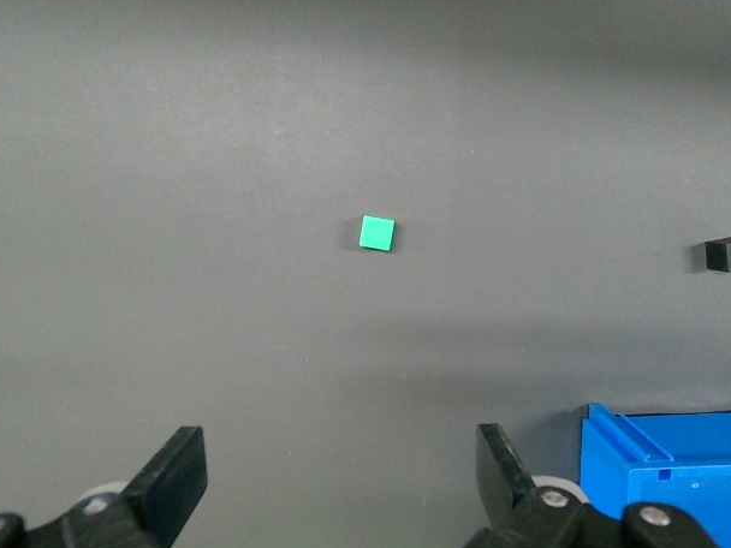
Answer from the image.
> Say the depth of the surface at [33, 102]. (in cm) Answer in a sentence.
The surface at [33, 102] has a depth from the camera of 55.4 cm.
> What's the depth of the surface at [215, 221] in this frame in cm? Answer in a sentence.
The surface at [215, 221] lies at roughly 57.4 cm from the camera.
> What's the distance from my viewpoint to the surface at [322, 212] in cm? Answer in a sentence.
The estimated depth of the surface at [322, 212] from the camera is 57.1 cm.
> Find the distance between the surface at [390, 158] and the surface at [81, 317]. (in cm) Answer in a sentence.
From the surface at [390, 158] to the surface at [81, 317] it is 44.0 cm.
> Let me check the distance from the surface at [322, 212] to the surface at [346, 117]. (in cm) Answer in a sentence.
Between the surface at [322, 212] and the surface at [346, 117], the distance is 11.6 cm.
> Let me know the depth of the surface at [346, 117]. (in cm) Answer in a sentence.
Looking through the camera, the surface at [346, 117] is about 55.3 cm away.
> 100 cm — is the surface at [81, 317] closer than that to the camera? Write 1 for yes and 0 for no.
1
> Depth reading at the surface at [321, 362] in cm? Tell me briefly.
The surface at [321, 362] sits 59.9 cm from the camera.
